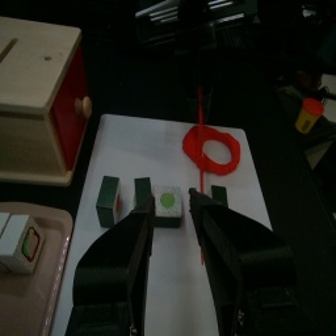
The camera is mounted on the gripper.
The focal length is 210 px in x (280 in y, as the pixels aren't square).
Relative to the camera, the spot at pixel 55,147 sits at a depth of 257 mm.
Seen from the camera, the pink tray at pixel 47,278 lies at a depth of 239 mm.
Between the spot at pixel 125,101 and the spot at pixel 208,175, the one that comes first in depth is the spot at pixel 208,175.
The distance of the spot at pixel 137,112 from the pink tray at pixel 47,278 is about 255 mm.
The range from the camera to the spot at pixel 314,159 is 961 mm.
